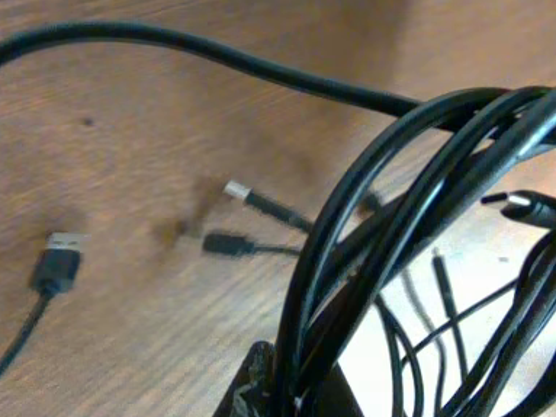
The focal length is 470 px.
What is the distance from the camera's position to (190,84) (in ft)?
0.769

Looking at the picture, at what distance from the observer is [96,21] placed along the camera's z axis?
0.210 metres

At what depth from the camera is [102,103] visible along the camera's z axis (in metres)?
0.210

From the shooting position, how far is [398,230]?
74 millimetres

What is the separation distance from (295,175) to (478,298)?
181 mm

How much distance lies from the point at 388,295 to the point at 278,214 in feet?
0.306

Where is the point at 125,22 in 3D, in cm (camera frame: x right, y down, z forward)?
(-6.9, -8.5, 21.7)

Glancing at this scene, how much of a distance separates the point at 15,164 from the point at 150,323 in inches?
3.33

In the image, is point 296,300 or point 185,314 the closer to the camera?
point 296,300

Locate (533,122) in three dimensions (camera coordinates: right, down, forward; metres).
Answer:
(0.041, -0.014, 0.074)

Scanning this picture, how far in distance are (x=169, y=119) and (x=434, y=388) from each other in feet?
0.774

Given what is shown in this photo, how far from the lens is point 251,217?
24.4 centimetres

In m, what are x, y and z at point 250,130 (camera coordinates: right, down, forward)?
(-0.014, -0.041, 0.250)

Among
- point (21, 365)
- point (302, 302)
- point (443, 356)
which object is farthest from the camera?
point (443, 356)

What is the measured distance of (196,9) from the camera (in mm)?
241

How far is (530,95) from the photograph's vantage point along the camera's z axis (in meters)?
0.079

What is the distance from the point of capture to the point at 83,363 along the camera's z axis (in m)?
0.193

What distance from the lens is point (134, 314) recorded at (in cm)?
20.7

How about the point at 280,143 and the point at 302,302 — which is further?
the point at 280,143

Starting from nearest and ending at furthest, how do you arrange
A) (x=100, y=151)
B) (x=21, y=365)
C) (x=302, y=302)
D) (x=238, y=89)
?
(x=302, y=302)
(x=21, y=365)
(x=100, y=151)
(x=238, y=89)

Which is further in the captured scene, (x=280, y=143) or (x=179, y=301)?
(x=280, y=143)

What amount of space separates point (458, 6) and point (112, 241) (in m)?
0.329

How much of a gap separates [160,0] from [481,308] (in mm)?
295
